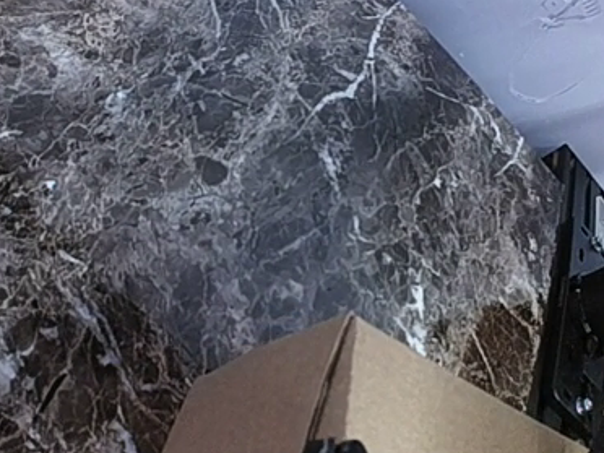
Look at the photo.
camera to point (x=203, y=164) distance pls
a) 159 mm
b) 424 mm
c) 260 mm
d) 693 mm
c)
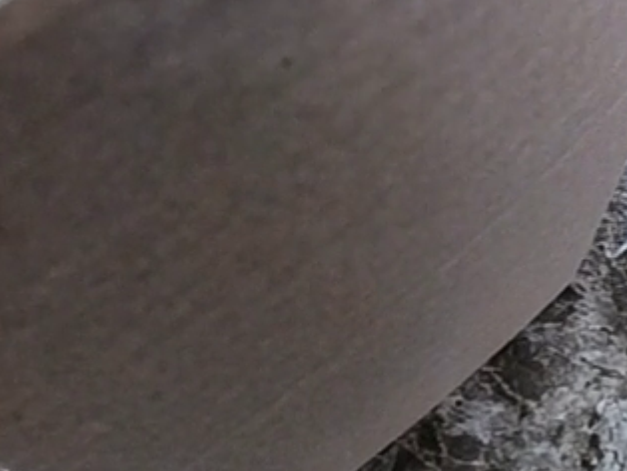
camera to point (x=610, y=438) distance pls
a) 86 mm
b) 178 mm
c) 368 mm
b)
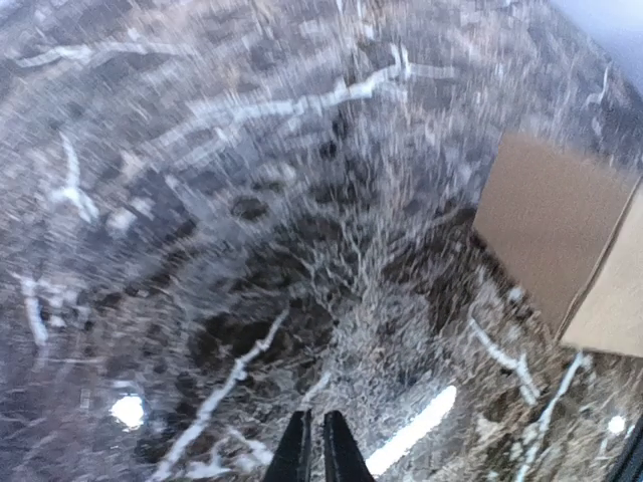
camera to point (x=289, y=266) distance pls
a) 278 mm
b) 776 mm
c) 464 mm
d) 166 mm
d)
